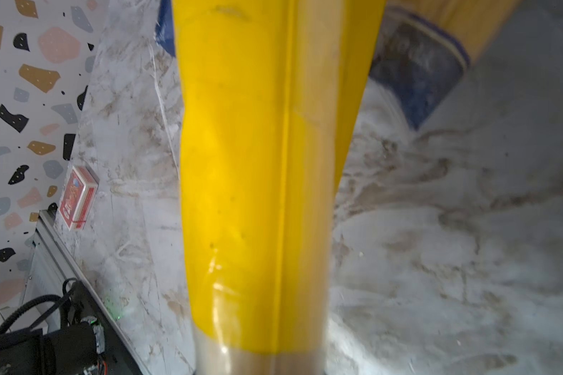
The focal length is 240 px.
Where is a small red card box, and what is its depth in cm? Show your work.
Position in the image: (81, 186)
Edge pixels: (67, 226), (87, 170)
Apparent size = sqrt((87 - 67)^2 + (226 - 170)^2) = 59 px
Real size: about 9.5 cm
Depth = focal length * real size / apparent size = 240 * 9.5 / 59 = 38.6 cm
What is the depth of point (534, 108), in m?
0.144
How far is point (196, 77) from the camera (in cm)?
6.2
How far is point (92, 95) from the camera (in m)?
0.421
